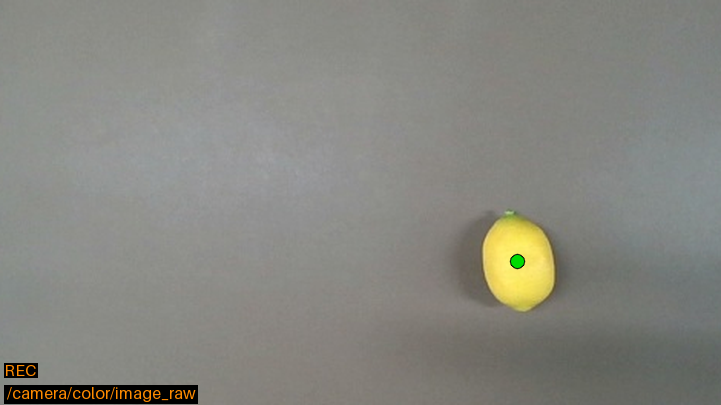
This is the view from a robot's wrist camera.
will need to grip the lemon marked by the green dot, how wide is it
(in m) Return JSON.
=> {"result_m": 0.065}
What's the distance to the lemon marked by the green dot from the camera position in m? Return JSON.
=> {"result_m": 0.529}
